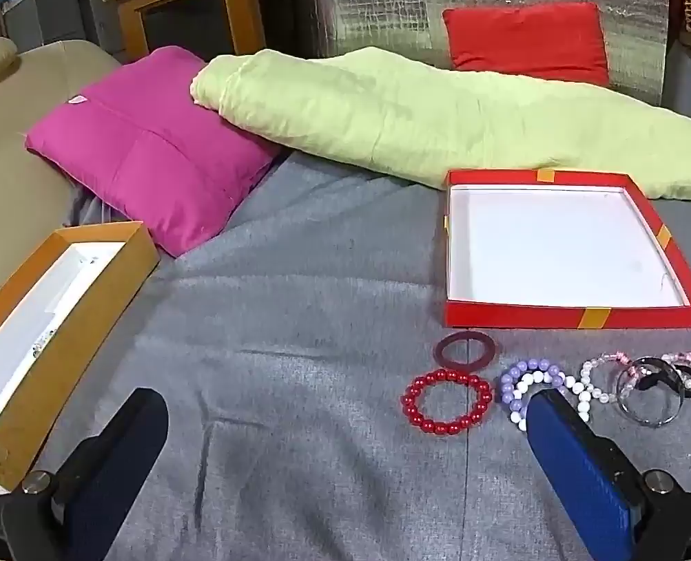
Checking: how far is the spot at (65, 21) from my camera right now?
A) 289.2 cm
B) 615.2 cm
Answer:
A
Is the spot at (639, 349) more than 20 cm from where the picture was taken?
A) No
B) Yes
Answer:
B
Estimate the camera's range to the spot at (467, 0).
A) 19.8 cm
B) 87.3 cm
C) 183.3 cm
D) 41.6 cm
Answer:
B
Tell me the distance between the spot at (639, 349) and the spot at (317, 12).
A) 28.0 cm
B) 55.3 cm
C) 109.3 cm
Answer:
C
Depth check: is the spot at (317, 12) in front of the spot at (224, 305) from the camera's point of view?
A) No
B) Yes
Answer:
A
Between the spot at (65, 21) and the spot at (512, 429), what's the distance?
A) 1018.2 cm
B) 471.0 cm
Answer:
B
How far back from the lens is the spot at (121, 241)?
A) 32.0 cm
B) 50.4 cm
Answer:
B
